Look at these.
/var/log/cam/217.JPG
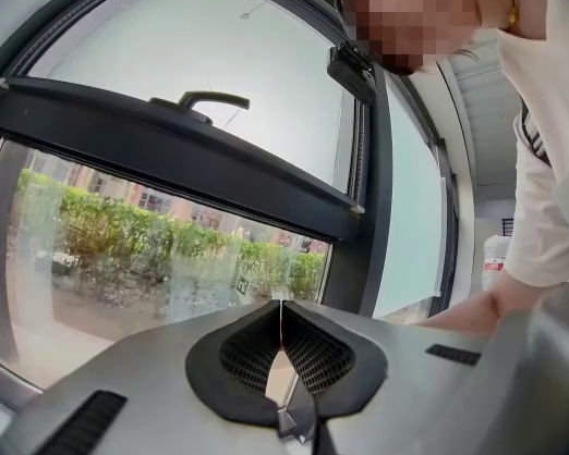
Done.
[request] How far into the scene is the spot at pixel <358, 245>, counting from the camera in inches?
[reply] 15.0 inches
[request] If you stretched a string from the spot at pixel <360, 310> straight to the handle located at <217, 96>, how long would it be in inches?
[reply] 20.6 inches
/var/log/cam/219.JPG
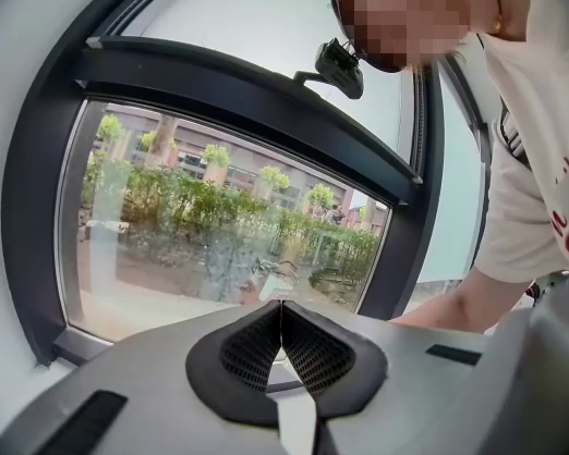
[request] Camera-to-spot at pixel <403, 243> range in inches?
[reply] 17.1 inches
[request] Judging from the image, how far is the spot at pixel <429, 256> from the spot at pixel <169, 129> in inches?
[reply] 40.6 inches
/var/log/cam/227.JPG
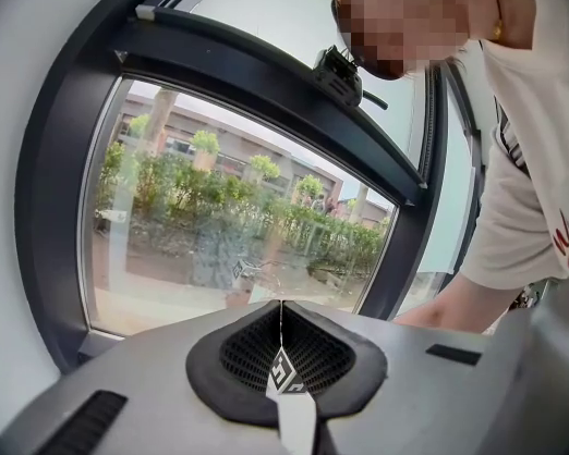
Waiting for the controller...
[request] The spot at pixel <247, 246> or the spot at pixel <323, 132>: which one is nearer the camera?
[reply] The spot at pixel <323, 132>
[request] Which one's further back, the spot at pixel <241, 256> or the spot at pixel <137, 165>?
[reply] The spot at pixel <241, 256>
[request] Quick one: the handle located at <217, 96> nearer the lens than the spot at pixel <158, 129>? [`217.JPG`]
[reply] No
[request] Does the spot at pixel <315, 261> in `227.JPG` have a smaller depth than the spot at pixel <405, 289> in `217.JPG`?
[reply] Yes
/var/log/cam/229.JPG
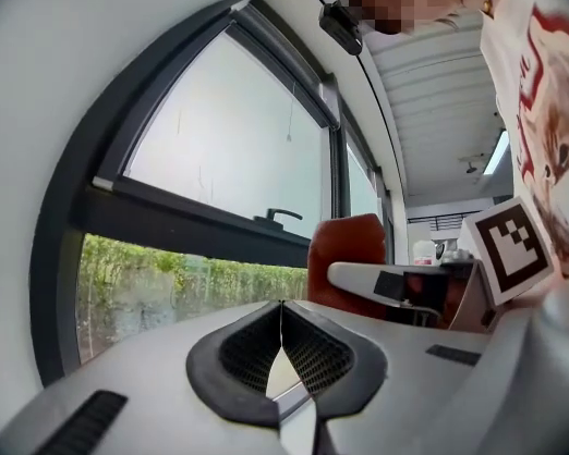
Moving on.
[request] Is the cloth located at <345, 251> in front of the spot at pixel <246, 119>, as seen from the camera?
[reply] Yes
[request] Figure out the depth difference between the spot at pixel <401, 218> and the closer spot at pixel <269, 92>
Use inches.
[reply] 88.1 inches
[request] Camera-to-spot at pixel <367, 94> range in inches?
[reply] 49.2 inches
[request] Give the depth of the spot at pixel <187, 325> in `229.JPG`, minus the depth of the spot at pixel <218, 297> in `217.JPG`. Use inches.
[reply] -9.7 inches
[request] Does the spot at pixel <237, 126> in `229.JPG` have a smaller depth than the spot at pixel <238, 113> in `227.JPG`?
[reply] No
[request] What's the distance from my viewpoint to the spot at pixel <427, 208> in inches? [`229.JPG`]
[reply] 119.9 inches
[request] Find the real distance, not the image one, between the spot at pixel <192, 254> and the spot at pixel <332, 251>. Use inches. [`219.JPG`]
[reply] 14.1 inches
